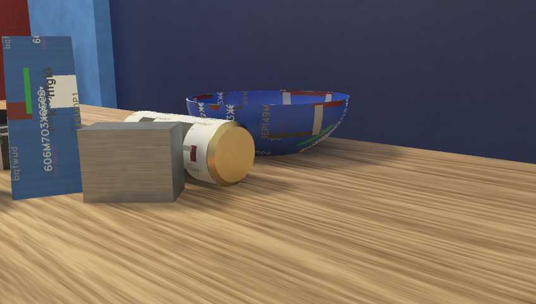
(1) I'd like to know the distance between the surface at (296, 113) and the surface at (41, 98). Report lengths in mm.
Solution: 222
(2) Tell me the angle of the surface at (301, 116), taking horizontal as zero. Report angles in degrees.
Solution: 76
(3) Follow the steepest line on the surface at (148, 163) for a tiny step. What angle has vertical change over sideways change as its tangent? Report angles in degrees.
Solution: 90
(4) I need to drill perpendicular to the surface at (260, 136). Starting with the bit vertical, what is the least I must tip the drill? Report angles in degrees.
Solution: 50
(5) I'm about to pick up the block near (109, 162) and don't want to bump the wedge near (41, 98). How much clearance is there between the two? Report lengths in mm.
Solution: 8
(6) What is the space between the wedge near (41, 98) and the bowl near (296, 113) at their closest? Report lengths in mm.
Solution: 110
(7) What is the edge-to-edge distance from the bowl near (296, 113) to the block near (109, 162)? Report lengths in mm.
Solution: 86
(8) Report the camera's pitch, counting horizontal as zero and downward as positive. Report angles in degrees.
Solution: 11
